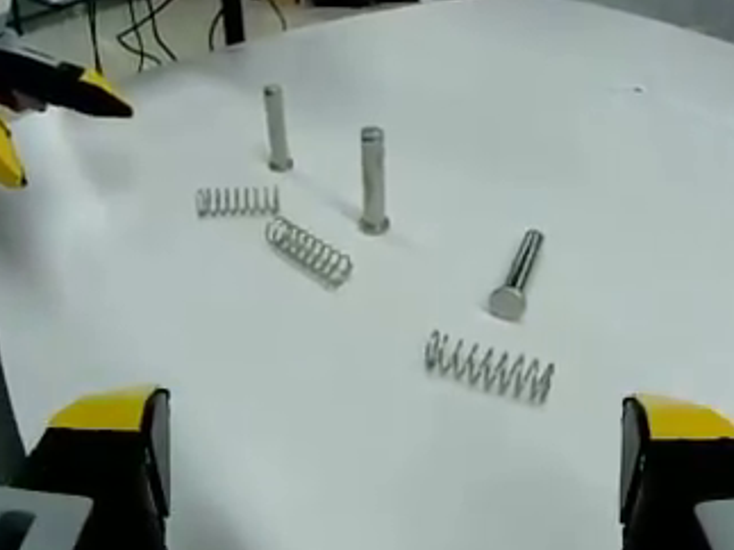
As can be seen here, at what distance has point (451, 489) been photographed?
0.154 meters

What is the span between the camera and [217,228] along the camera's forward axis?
0.275m

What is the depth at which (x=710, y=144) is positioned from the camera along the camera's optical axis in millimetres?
346

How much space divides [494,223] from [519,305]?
2.95 inches

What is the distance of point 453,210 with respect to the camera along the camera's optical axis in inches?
11.12

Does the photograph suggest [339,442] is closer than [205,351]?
Yes

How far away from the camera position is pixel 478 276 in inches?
9.35

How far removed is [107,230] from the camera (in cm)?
27.5

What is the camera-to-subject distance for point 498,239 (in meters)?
0.259

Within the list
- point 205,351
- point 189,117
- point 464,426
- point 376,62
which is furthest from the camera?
point 376,62

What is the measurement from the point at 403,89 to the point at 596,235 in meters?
0.264

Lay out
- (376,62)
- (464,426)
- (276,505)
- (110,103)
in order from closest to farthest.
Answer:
(276,505) → (464,426) → (110,103) → (376,62)

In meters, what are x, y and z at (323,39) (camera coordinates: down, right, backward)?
(-0.326, -0.063, -0.613)

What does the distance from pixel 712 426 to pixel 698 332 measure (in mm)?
157

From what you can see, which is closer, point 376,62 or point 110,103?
point 110,103

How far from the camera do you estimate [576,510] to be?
14.2 cm

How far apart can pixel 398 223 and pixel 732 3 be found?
1.334m

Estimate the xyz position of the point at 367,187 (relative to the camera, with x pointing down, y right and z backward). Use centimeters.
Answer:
(-4.6, 0.0, -25.1)

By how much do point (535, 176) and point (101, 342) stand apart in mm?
283

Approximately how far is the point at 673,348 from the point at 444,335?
109 mm

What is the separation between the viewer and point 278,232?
270 mm

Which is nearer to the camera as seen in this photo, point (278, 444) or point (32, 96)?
point (278, 444)

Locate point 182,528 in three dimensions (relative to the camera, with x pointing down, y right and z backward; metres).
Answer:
(0.091, -0.063, -0.142)
